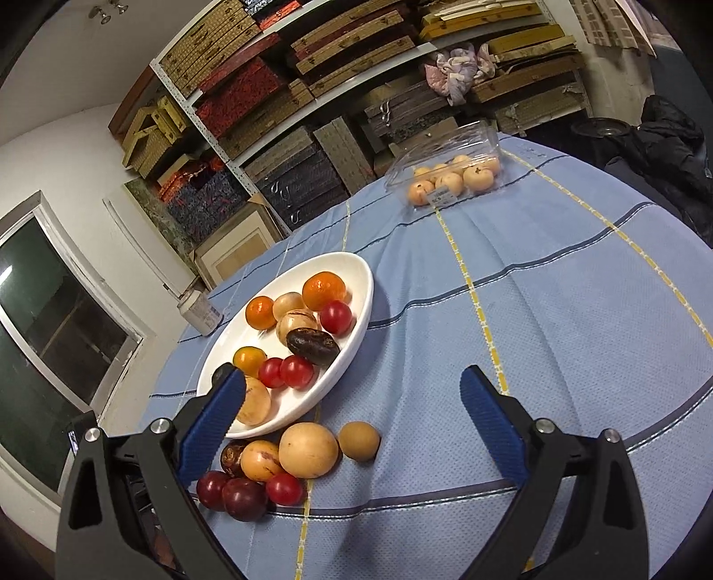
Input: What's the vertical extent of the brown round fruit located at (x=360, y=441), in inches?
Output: 0.9 inches
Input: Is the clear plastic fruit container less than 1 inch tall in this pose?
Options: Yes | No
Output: No
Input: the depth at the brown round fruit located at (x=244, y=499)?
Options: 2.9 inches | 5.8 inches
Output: 5.8 inches
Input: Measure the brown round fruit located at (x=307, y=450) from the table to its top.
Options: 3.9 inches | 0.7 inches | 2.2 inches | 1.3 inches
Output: 1.3 inches
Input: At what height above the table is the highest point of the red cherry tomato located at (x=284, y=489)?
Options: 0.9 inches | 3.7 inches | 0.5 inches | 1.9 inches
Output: 0.9 inches
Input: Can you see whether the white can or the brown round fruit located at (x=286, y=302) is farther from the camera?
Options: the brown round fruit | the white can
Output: the white can
